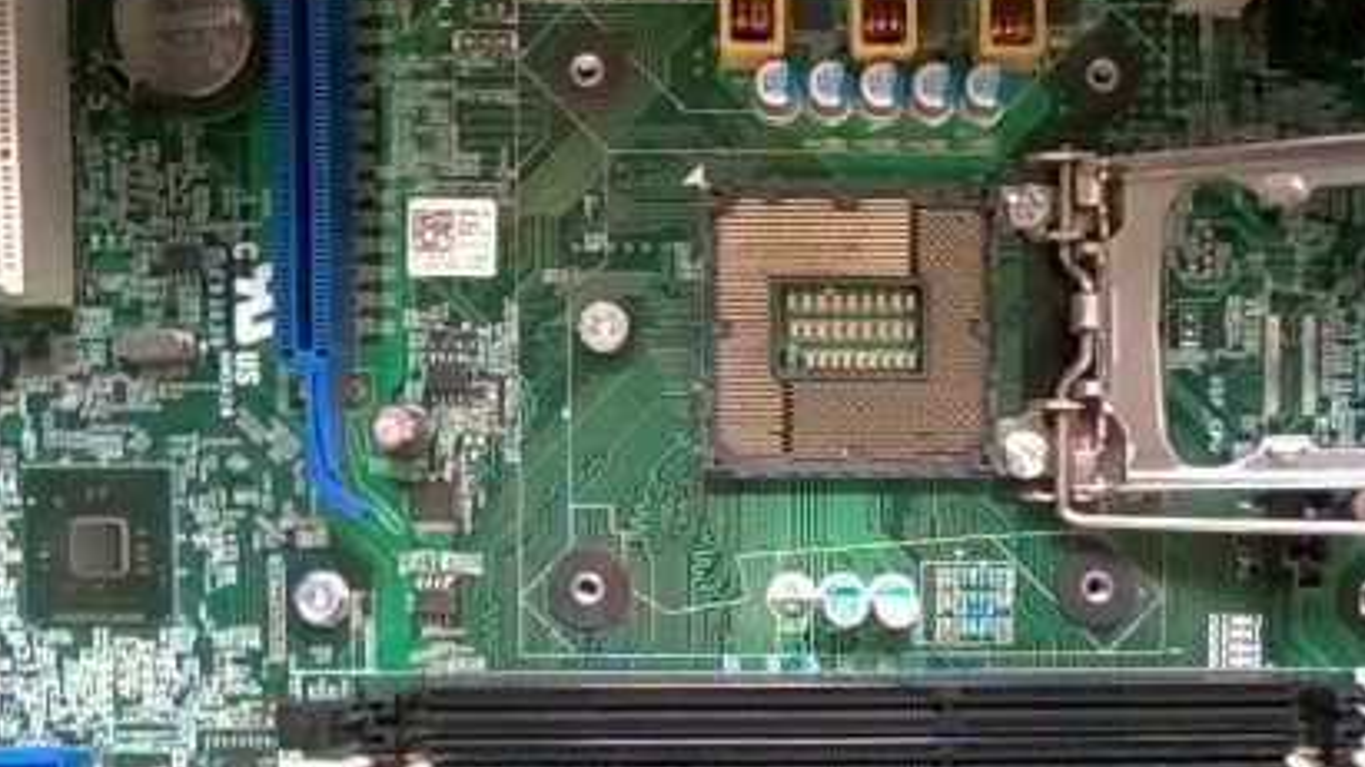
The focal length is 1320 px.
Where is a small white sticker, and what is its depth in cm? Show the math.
Pixel: (453, 234)
Endpoints: (406, 237), (496, 237)
Apparent size = 496 − 406 = 90 px
True size ≈ 1.3 cm
Distance = focal length × true size ÷ apparent size = 1320 × 1.3 ÷ 90 = 19.1 cm
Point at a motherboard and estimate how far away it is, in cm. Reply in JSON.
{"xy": [440, 327], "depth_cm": 19.2}
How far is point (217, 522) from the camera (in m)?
0.192
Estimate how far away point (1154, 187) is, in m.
0.186
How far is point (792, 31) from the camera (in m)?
0.189
